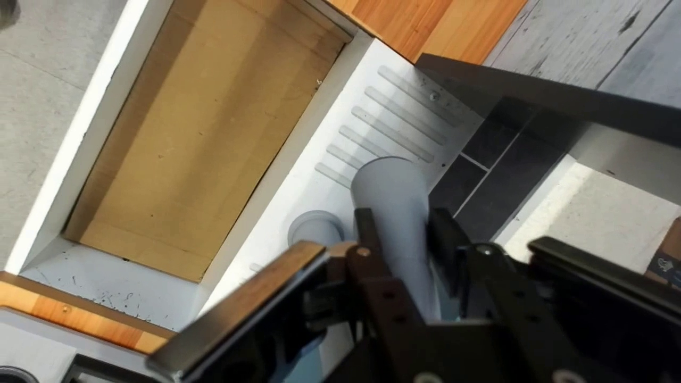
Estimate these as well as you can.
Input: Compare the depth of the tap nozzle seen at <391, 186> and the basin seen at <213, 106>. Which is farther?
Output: The basin
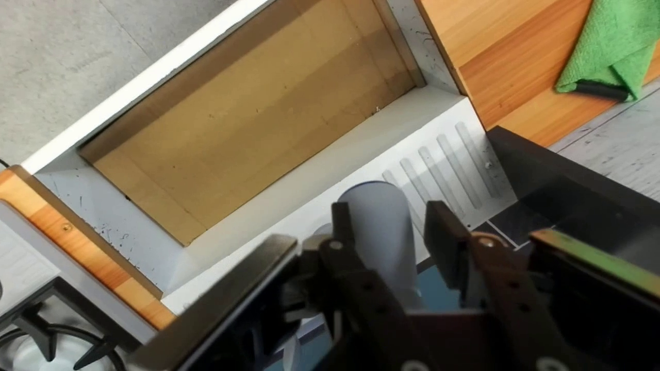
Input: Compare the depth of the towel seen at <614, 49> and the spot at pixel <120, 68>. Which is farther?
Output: The spot at pixel <120, 68>
